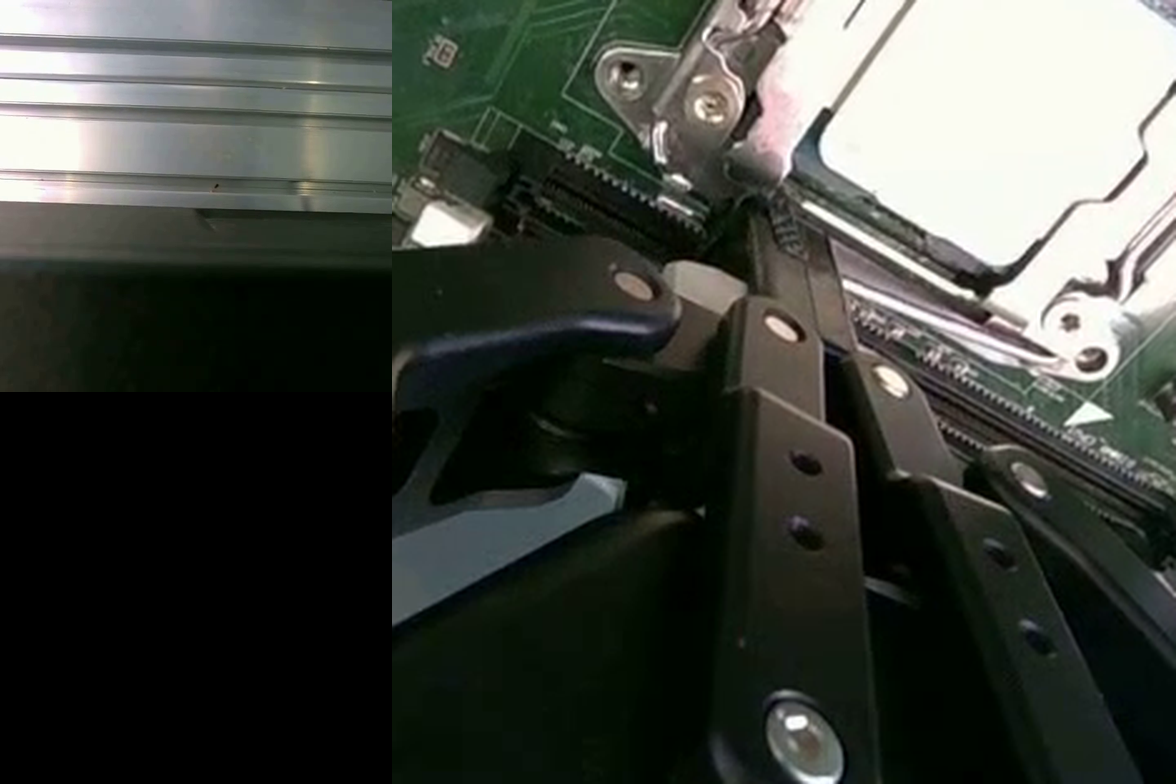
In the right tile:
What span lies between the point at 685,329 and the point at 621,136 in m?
0.048

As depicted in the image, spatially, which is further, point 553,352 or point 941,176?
point 941,176

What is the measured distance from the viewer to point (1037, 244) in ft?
0.526

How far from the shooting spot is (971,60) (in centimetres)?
14.1

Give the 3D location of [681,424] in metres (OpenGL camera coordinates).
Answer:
(-0.012, -0.004, -0.115)

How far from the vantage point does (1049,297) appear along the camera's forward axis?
0.549 ft

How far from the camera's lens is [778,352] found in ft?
0.381

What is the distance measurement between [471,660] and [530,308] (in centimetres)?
4.2

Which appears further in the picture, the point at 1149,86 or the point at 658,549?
the point at 1149,86

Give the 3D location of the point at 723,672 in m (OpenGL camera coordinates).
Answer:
(-0.004, -0.019, -0.068)

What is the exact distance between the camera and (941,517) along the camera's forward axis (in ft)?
0.331

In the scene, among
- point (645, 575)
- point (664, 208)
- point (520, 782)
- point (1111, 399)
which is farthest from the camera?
point (1111, 399)

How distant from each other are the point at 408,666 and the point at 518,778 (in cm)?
1.0

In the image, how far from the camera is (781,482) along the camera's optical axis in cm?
9.2

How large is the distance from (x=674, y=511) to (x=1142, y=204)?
10.2 cm

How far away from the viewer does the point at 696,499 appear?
10.0cm

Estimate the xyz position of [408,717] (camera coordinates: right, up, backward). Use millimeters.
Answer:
(-24, -21, -62)

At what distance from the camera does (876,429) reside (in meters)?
0.117

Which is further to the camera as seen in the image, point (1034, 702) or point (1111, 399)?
point (1111, 399)

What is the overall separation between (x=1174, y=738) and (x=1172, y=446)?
10.3cm

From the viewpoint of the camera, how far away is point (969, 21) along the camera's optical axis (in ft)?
0.450

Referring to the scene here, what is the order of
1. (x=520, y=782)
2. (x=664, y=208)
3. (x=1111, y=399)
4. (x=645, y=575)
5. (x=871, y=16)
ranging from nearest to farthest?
(x=520, y=782) → (x=645, y=575) → (x=871, y=16) → (x=664, y=208) → (x=1111, y=399)

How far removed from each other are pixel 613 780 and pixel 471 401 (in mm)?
45
